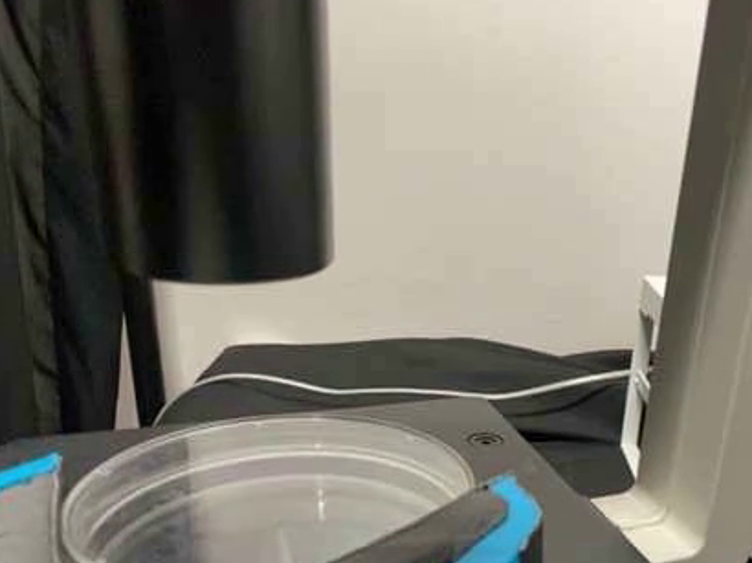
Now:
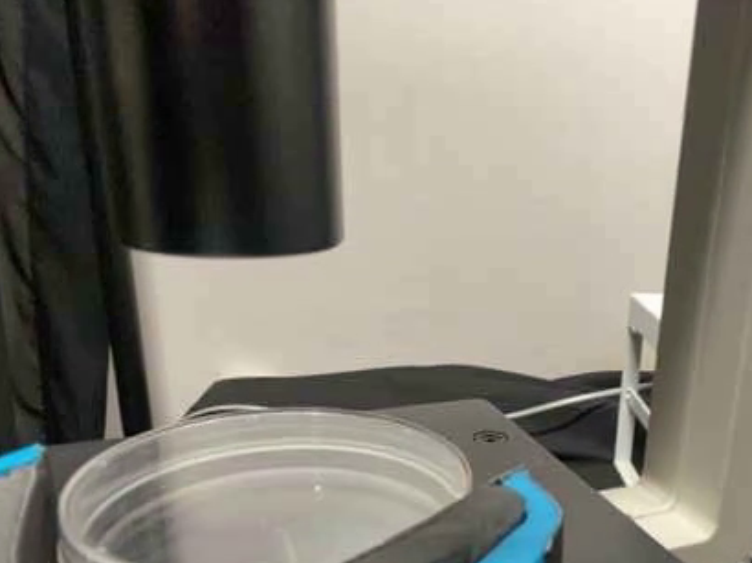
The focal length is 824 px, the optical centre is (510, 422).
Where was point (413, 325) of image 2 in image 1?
[425, 298]
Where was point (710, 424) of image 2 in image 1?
[702, 441]
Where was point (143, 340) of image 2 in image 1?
[156, 303]
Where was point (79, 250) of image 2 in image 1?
[94, 211]
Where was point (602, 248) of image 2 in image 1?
[618, 227]
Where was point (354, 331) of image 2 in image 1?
[366, 301]
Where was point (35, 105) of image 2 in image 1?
[52, 63]
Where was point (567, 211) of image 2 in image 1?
[585, 188]
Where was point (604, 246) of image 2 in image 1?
[620, 225]
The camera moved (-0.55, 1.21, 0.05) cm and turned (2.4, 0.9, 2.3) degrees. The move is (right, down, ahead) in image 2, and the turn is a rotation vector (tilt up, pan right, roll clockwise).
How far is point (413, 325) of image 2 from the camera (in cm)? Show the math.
In image 1: (425, 298)
Lens distortion: small
Without the rotation = (425, 298) rotated by (-2.4, -0.9, -2.3) degrees = (408, 337)
Shift in y = 337 − 325 = 12 px
Pixels from centre = 337 − 422 = -85 px
Depth = (focal length × move down − pixels from centre × move ahead) / shift = (824 × 1.21 − (-85) × 0.05) / 12 = (997.04 − (-4.25)) / 12 = 1001.29 / 12 = 83.4 cm
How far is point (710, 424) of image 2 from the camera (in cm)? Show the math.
In image 1: (702, 441)
Lens distortion: small
Without the rotation = (702, 441) rotated by (-2.4, -0.9, -2.3) degrees = (690, 468)
Shift in y = 468 − 424 = 44 px
Pixels from centre = 468 − 422 = 46 px
Depth = (focal length × move down − pixels from centre × move ahead) / shift = (824 × 1.21 − 46 × 0.05) / 44 = (997.04 − 2.3) / 44 = 994.74 / 44 = 22.6 cm
